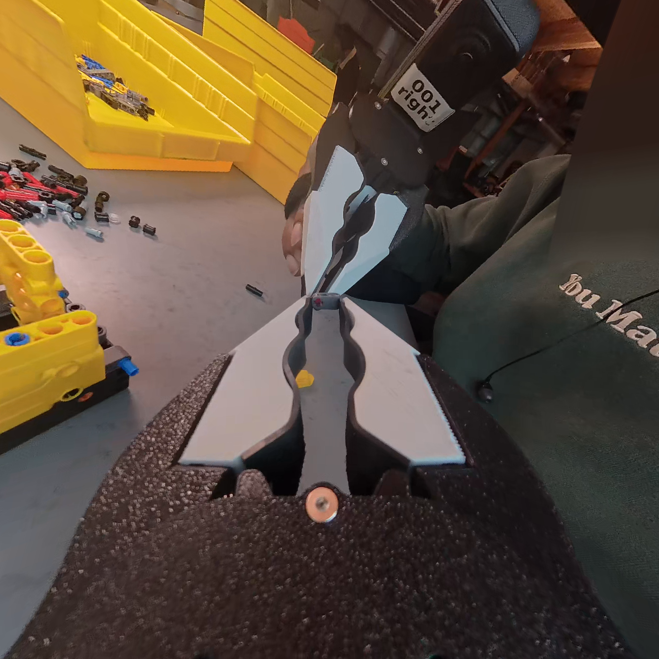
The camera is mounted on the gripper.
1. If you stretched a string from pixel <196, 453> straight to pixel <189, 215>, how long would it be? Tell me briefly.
From pixel <196, 453> to pixel <189, 215> it is 29.3 cm.
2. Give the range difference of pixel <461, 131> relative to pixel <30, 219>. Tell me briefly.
How much farther pixel <461, 131> is than pixel <30, 219> from the camera: 123.8 cm.
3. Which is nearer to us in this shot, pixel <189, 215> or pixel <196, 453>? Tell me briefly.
Pixel <189, 215> and pixel <196, 453> differ in depth, and the closer of them is pixel <196, 453>.
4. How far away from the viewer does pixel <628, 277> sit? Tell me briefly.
From the lens, pixel <628, 277> is about 18.6 cm away.
